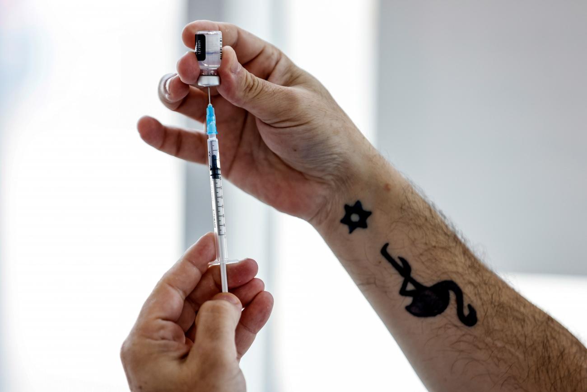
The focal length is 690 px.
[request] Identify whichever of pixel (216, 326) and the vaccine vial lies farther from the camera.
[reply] the vaccine vial
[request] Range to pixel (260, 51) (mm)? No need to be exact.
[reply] 479 mm from the camera.
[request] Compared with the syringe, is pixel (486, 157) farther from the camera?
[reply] yep
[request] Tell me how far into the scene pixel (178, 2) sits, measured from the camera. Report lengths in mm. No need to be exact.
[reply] 611 mm.
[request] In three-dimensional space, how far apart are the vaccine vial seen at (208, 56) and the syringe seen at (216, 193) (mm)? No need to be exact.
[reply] My estimate is 85 mm.
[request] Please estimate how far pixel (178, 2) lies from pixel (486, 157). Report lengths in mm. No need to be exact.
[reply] Straight line: 319 mm.
